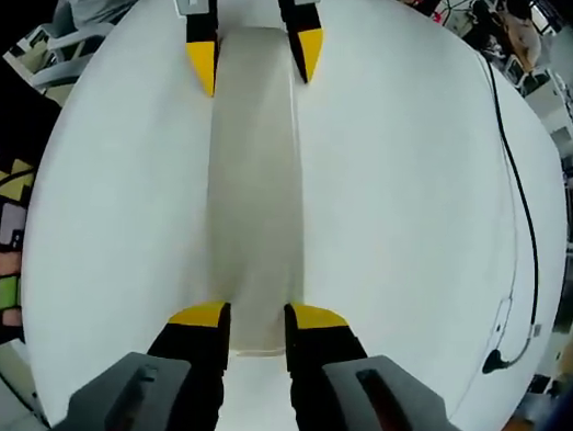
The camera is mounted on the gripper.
sensor-to-spot at pixel 217,299 distance: 120 mm
the spot at pixel 260,147 depth estimate: 131 mm
spatial distance the spot at pixel 353,148 to the spot at pixel 217,299: 144 mm
closest between the spot at pixel 260,90 and the spot at pixel 394,57: the spot at pixel 260,90
depth of the spot at pixel 127,134: 147 mm
the spot at pixel 342,250 depth value: 161 mm
